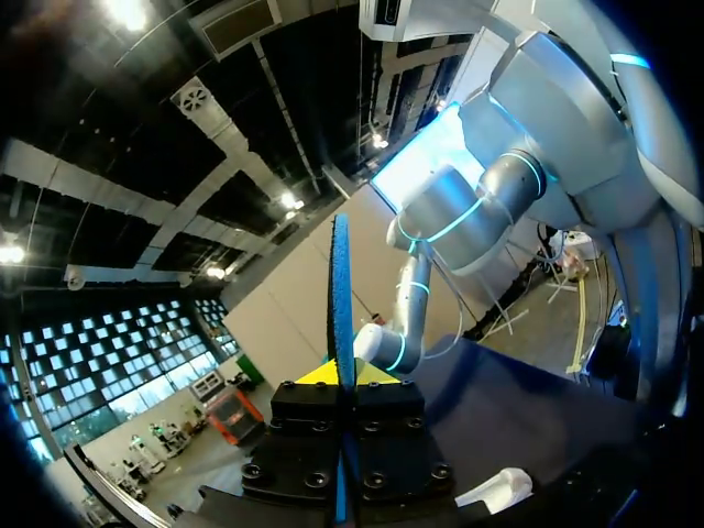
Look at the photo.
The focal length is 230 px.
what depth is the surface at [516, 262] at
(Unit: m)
2.132 metres
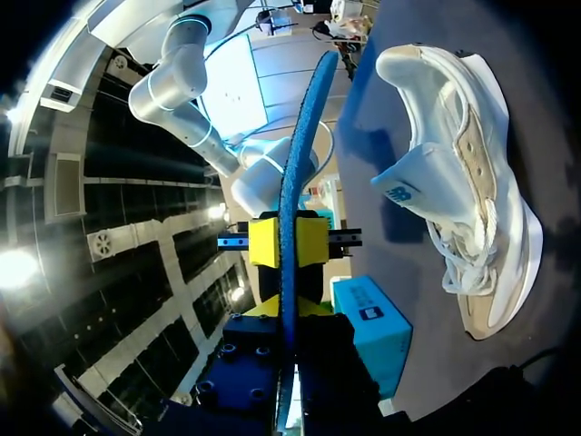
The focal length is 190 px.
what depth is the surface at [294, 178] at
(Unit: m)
0.072 metres
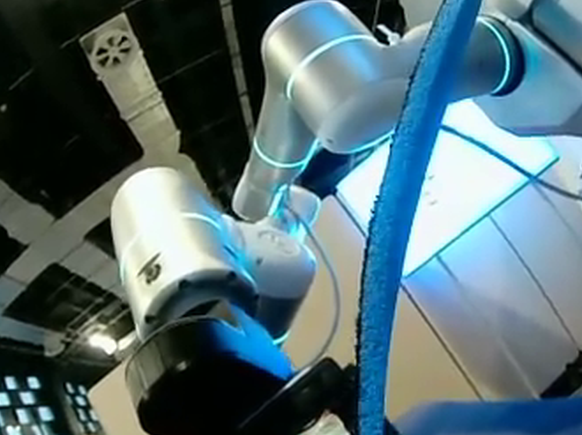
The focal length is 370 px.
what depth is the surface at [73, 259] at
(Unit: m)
4.907 metres
